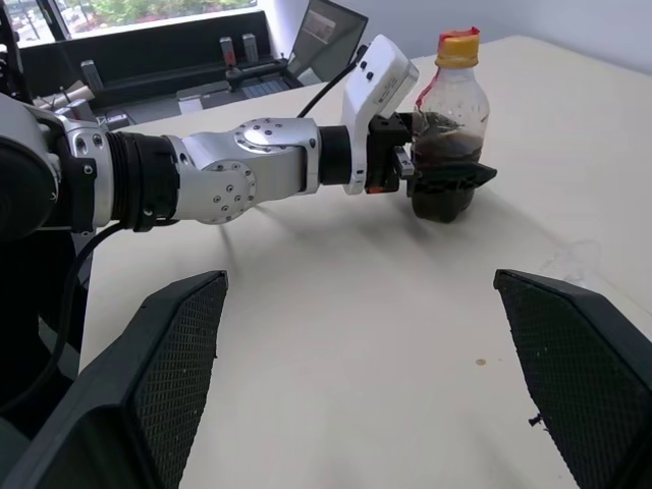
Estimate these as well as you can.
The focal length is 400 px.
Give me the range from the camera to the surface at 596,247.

About 34.1 centimeters

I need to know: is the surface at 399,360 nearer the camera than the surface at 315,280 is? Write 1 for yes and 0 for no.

1

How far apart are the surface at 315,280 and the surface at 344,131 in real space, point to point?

About 12.6 centimeters

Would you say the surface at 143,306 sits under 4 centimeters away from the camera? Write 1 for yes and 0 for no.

0

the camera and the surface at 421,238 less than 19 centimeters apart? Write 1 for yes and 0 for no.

0

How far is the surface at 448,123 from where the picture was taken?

About 32.3 centimeters

